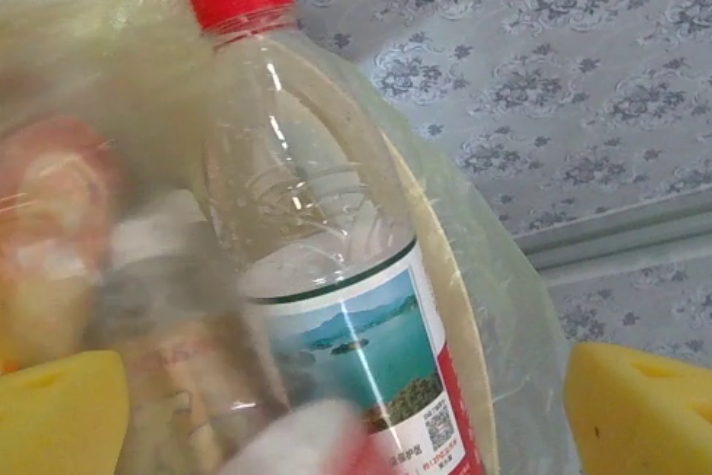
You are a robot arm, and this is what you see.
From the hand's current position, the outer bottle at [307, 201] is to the left.
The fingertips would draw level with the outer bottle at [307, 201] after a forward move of 8.1cm.
